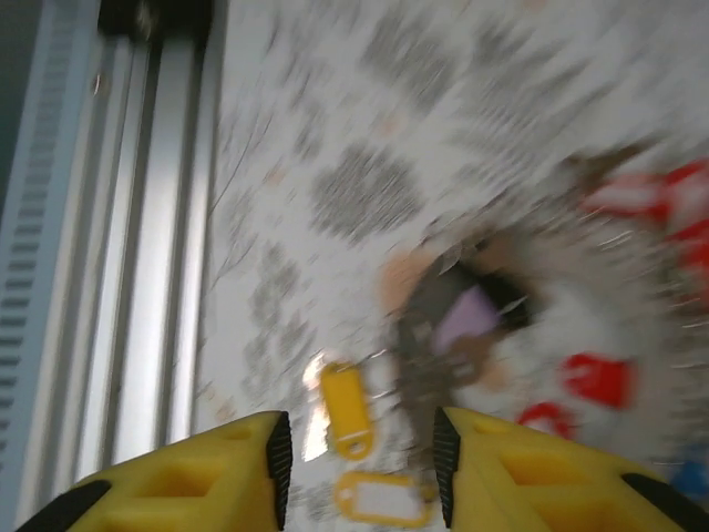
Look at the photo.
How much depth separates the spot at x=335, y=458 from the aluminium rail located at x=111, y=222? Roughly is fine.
4 cm
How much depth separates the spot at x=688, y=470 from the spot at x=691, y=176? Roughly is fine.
3 cm
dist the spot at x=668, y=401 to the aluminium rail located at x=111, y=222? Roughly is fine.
31 cm
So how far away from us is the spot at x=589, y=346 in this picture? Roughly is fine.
21 cm
